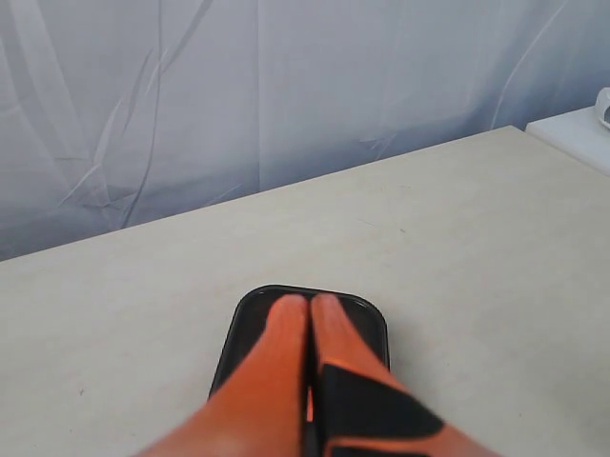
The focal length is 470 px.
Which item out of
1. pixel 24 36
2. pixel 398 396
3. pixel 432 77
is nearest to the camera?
pixel 398 396

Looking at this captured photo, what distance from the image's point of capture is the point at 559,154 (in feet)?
3.143

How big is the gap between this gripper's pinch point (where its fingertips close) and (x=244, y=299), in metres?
0.380

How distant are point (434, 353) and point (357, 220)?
251mm

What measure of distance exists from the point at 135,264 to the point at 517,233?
0.563 metres

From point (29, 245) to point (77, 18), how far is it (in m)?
0.339

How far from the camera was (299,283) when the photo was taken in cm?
61.5

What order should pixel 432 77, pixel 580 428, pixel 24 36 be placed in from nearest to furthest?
pixel 580 428 < pixel 24 36 < pixel 432 77

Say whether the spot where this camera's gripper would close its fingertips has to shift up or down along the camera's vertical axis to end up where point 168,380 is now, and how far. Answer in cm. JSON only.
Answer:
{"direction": "down", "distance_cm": 14.8}

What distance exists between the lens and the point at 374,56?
0.796 meters

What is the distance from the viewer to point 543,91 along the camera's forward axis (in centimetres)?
111.5

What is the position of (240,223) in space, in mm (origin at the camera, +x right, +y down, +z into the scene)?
(-96, 24, 709)

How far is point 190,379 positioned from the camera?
0.493 metres

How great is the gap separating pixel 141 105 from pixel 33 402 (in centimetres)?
38.5

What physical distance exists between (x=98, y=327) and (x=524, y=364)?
48.5cm

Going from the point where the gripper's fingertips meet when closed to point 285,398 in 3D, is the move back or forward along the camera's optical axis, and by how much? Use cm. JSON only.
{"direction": "back", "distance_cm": 4.7}

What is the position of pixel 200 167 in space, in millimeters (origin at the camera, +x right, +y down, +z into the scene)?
(-167, -65, 762)

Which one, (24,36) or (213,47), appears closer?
(24,36)

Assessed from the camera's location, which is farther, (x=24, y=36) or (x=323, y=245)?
(x=323, y=245)

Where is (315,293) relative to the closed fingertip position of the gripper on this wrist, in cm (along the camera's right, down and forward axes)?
(1.2, 6.6, 41.1)

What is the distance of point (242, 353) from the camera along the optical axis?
0.454 metres

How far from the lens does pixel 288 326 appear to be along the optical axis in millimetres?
98

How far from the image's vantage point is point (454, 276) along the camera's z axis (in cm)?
64.4

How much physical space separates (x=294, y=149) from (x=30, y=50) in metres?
0.421

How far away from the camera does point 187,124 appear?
704 mm

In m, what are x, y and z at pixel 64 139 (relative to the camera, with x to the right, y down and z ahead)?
(-0.318, -0.090, 0.630)

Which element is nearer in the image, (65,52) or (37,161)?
(65,52)
